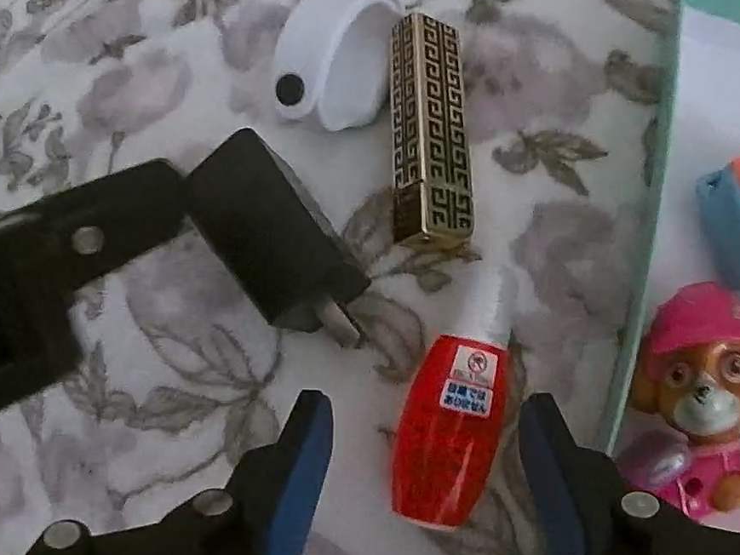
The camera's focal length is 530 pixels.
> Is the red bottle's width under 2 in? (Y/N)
Y
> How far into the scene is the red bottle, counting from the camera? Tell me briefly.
Around 5.3 in.
